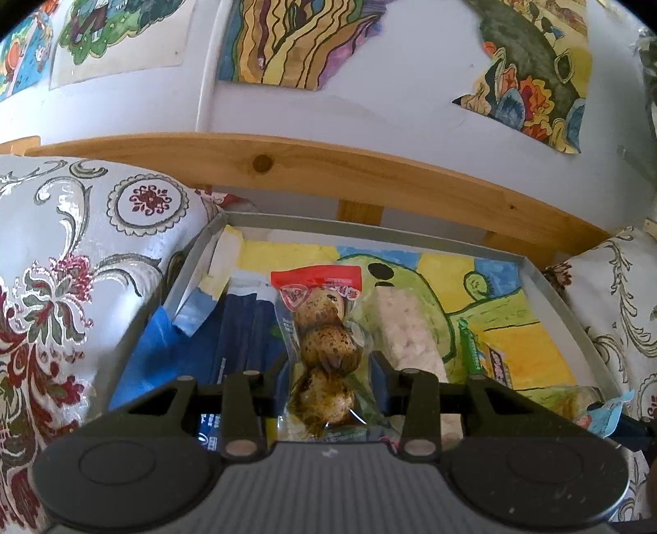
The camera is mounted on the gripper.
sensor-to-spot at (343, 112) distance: 12.6 inches
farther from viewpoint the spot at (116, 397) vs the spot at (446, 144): the spot at (446, 144)
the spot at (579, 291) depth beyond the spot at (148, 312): 3.0 inches
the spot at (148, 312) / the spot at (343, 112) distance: 11.7 inches
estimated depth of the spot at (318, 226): 11.7 inches
